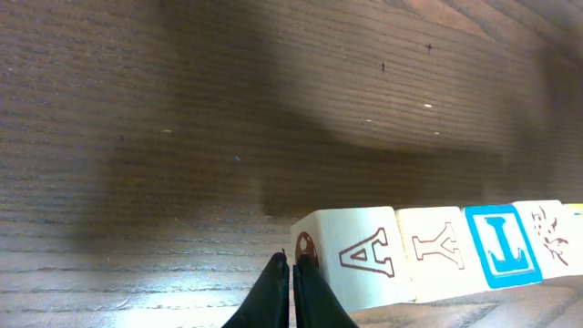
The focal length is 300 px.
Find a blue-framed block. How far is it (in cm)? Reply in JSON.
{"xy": [511, 268], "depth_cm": 11.2}
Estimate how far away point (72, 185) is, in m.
0.111
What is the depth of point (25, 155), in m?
0.106
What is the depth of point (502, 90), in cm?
20.5
